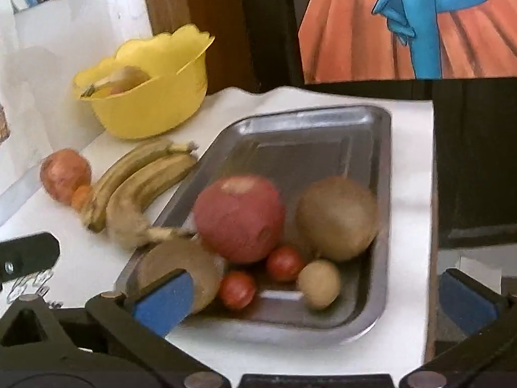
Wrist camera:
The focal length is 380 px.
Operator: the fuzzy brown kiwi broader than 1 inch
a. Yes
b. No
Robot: a
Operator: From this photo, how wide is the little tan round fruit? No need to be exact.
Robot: 1 inch.
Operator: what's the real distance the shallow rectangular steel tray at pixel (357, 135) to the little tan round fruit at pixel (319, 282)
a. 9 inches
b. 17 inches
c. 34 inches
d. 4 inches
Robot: a
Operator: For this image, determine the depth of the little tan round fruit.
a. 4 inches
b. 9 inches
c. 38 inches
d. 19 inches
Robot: b
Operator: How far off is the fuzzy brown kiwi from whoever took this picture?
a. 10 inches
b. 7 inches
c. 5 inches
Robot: a
